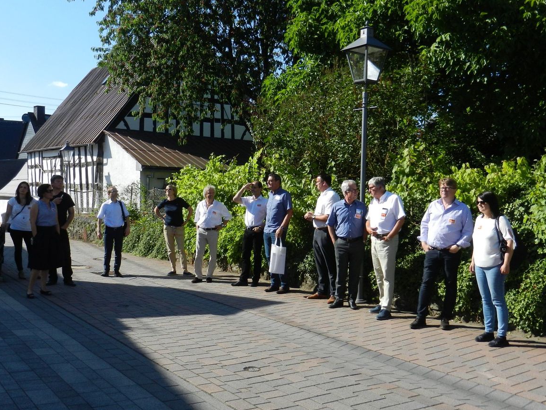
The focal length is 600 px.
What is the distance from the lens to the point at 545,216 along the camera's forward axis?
647 cm

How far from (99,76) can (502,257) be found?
34.3 metres

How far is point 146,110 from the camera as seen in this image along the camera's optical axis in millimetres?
28638

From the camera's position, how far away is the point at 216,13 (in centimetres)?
2274

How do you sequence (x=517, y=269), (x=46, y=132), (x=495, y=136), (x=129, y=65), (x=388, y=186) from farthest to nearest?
(x=46, y=132), (x=129, y=65), (x=495, y=136), (x=388, y=186), (x=517, y=269)

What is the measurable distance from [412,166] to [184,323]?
13.7ft

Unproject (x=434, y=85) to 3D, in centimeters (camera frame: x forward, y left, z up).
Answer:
(1468, -395, 293)

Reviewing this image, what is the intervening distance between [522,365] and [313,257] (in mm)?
4408

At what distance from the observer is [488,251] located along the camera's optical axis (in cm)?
648

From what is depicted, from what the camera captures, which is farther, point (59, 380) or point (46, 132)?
point (46, 132)

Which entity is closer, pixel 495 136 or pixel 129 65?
pixel 495 136

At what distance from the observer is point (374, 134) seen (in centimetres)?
1195

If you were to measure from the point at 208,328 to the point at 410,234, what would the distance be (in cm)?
305

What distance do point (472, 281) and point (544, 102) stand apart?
7.67 meters

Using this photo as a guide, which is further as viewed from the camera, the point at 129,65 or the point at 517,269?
the point at 129,65

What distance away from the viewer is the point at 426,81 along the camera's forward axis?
1321 cm

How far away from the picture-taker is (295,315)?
8158 millimetres

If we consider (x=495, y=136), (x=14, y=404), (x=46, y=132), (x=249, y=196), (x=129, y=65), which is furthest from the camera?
(x=46, y=132)

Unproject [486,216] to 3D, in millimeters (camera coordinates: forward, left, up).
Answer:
(6624, -2359, -129)

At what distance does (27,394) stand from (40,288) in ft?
18.0

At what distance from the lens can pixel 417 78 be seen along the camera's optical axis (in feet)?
42.8

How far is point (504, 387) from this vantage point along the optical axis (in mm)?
5194

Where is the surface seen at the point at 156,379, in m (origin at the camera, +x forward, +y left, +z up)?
(5.40, 1.04, -1.55)
